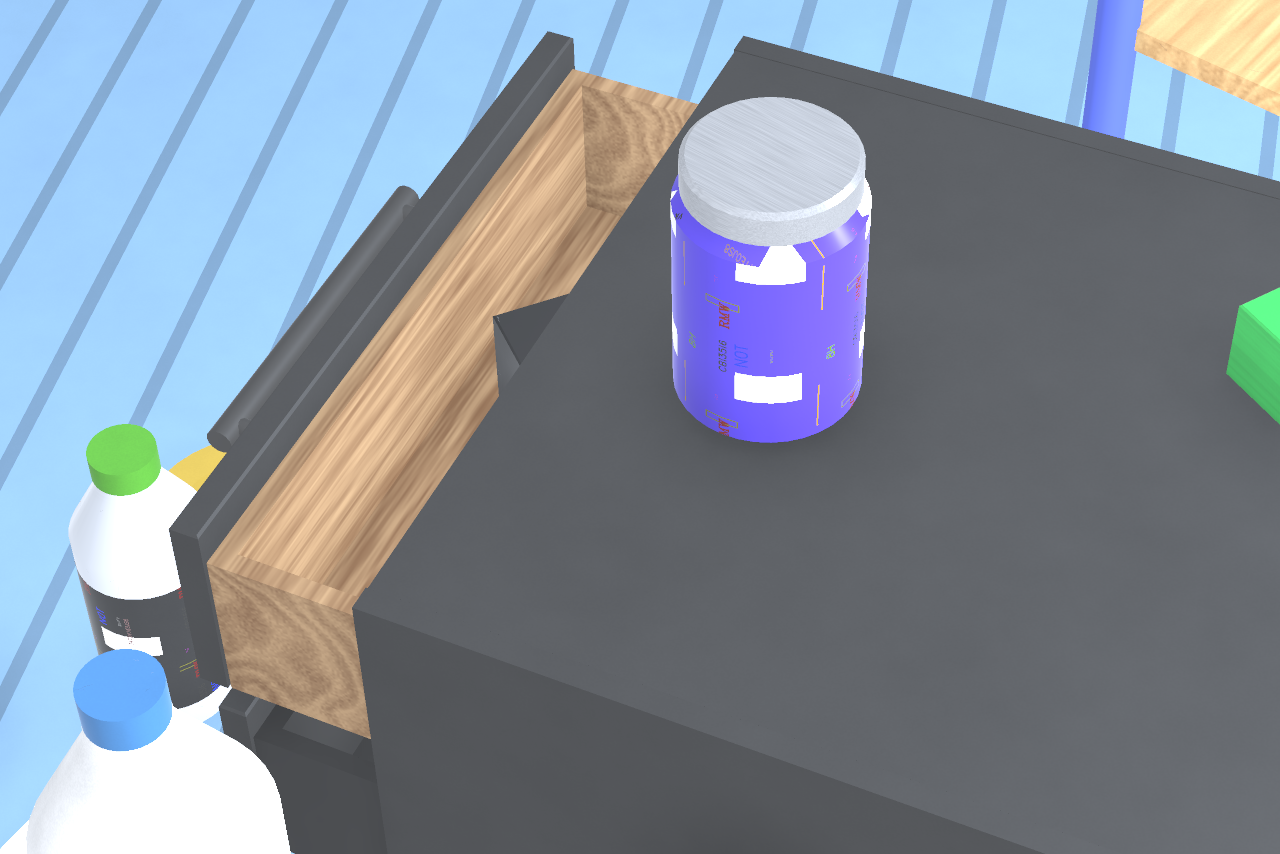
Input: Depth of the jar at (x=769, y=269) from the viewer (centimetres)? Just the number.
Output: 91.3
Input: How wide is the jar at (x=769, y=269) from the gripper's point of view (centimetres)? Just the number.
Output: 6.6
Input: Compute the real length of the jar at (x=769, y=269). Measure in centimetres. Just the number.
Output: 12.1
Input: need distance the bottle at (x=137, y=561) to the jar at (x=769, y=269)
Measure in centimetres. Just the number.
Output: 40.1
